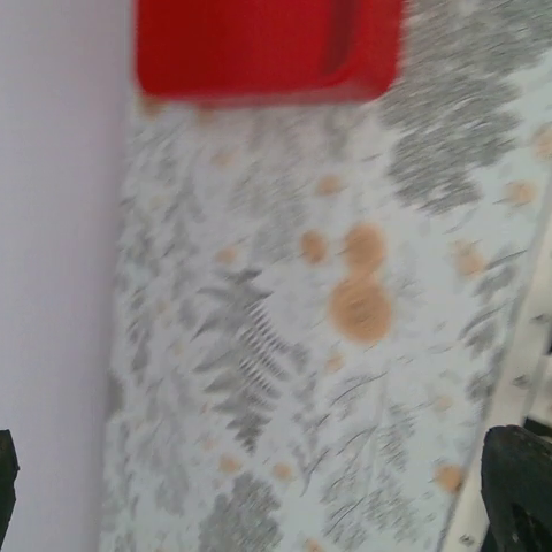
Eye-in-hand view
Prompt: Where's the floral table cover at <330, 223> relative to the claw, left or right?
Response: Right

Prompt: Align with the red box at <229, 52>: left or right?
Response: Left

Prompt: With 43 cm more along my pointing direction, would I still be short of the floral table cover at <330, 223>? Return a boolean.
Response: False

